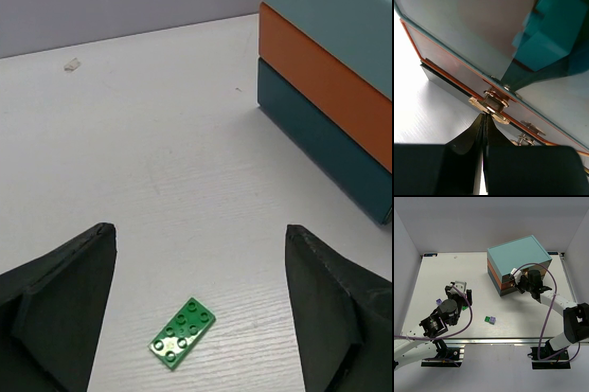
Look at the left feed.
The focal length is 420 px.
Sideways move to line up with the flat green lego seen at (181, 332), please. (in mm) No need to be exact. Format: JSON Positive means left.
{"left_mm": 26}
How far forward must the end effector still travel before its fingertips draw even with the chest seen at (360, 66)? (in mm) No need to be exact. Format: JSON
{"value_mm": 224}
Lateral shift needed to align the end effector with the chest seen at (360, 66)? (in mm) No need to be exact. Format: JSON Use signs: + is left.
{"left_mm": -130}
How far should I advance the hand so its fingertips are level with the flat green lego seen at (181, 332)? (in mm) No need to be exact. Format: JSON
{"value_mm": 64}
